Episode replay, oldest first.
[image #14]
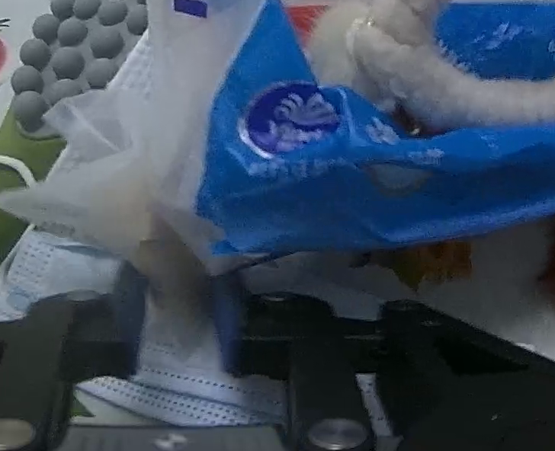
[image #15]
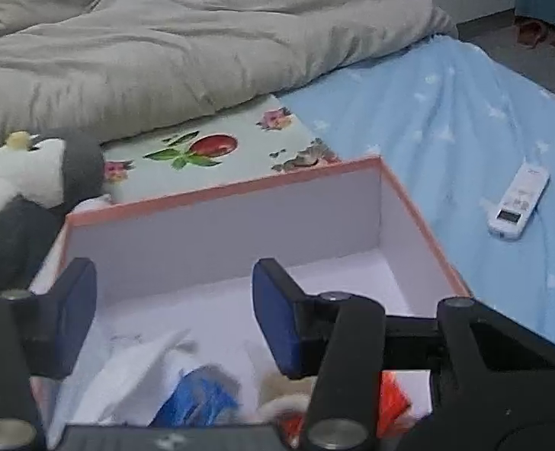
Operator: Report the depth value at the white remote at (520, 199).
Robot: Roughly 62.5 cm from the viewpoint.
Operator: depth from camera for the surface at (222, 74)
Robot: It's roughly 84.0 cm from the lens.
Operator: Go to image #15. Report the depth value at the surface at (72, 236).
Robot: Around 50.6 cm.
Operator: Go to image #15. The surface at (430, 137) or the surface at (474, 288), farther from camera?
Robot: I'd go with the surface at (430, 137).
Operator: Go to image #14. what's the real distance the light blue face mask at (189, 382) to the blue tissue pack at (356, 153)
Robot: I get 9.9 cm.
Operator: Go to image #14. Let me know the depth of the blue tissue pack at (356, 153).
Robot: Roughly 9.7 cm.
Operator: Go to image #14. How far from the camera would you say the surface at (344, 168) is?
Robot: That's 10.0 cm.
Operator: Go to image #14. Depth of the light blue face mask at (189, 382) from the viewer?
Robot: Depth: 16.5 cm.
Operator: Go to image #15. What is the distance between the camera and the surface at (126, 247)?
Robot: The depth is 52.9 cm.
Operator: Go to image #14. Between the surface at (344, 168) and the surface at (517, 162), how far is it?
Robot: 3.6 cm
